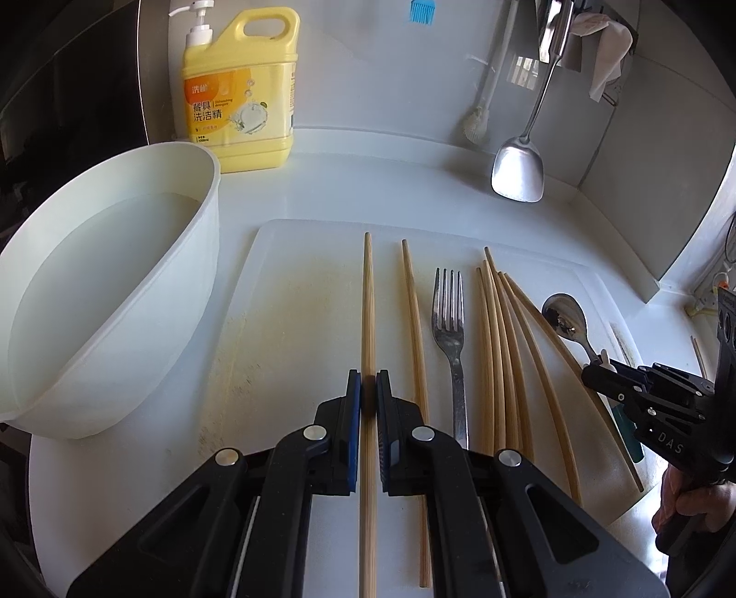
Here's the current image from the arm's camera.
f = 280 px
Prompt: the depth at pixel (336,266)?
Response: 20.6cm

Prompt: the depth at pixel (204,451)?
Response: 11.5cm

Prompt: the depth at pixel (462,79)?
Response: 29.0cm

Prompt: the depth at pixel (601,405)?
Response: 14.4cm

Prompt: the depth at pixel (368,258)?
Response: 19.7cm

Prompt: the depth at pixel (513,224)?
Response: 31.4cm

